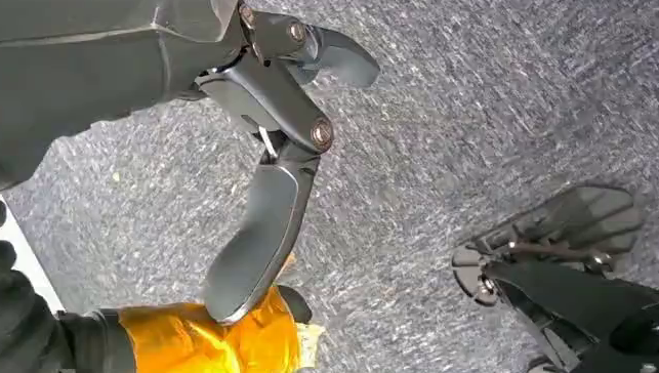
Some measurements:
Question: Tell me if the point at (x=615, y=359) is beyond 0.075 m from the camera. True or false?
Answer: true

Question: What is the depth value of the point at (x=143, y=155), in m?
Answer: 0.636 m or so.

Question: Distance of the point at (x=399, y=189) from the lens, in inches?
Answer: 19.5 in or so.

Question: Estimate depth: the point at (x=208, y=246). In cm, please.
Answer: About 61.0 cm from the camera.

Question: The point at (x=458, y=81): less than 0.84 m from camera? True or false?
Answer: true

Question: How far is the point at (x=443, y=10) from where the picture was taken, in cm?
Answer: 44.5 cm or so.

